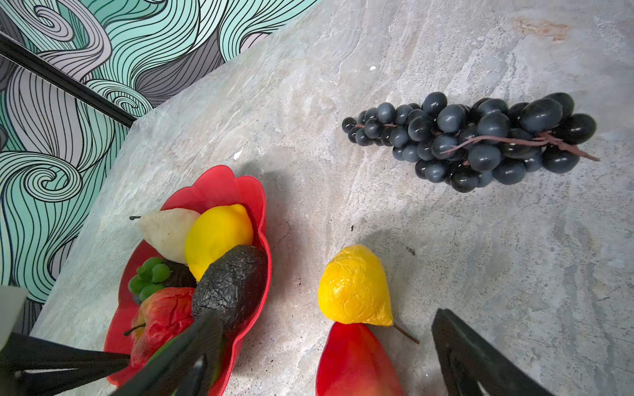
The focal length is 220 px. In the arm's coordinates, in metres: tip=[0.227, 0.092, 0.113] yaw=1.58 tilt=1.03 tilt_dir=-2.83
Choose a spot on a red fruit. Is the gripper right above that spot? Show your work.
Red fruit: at (357, 363)
Going straight down, the gripper lands at: (374, 322)
Offset right in the image ≈ -0.010 m
Offset up in the image ≈ -0.022 m
Image right, in the arm's axes = (cos(yaw), sin(yaw)) = (cos(1.58), sin(1.58)) = (-0.009, 1.000)
Image up, in the arm's axes = (-sin(yaw), cos(yaw)) = (-1.000, -0.009)
Move = offset right × image right + offset up × image up = -0.010 × (-0.009, 1.000) + (-0.022) × (-1.000, -0.009) = (0.022, -0.010) m
Target = tip + move = (0.227, 0.092) + (0.022, -0.010) = (0.249, 0.082) m
Distance to move = √(0.022² + (-0.010)²) = 0.024 m
Lined up (within 0.02 m)? 0.024 ≥ 0.02, so no
